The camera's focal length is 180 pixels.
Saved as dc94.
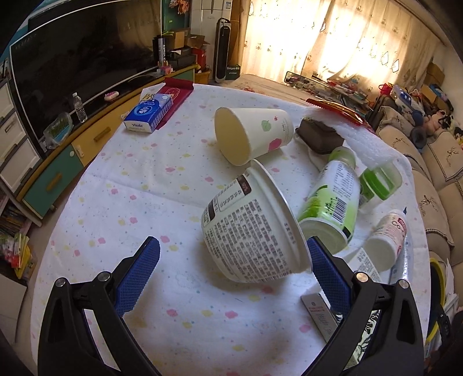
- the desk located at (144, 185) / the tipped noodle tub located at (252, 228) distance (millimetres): 144
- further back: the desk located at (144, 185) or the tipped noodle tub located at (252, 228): desk
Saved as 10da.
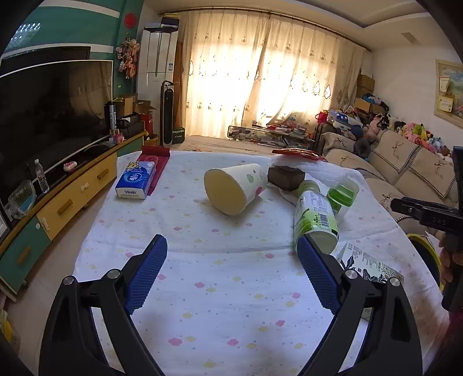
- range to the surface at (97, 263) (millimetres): 151
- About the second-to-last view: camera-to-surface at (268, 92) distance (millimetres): 1665
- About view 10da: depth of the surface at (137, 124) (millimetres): 1697
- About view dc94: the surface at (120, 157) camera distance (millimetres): 206
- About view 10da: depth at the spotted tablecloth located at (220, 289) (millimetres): 158
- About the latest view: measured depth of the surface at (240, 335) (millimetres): 118
